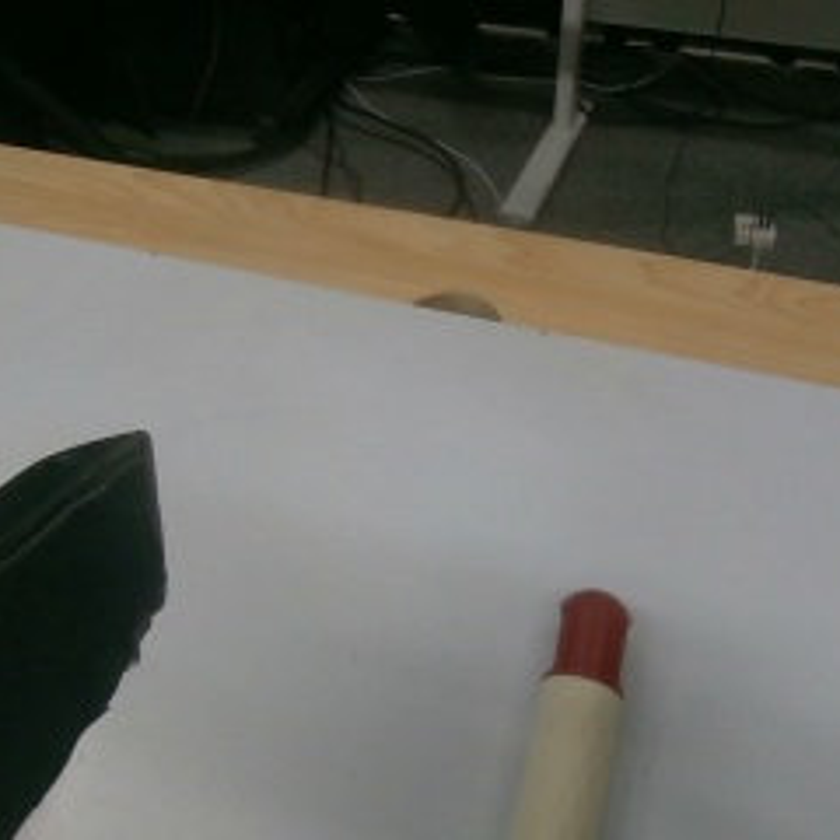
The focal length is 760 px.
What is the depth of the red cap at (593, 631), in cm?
22.7
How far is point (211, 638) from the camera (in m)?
0.24
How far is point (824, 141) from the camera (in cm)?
162.7
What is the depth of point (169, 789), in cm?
21.4
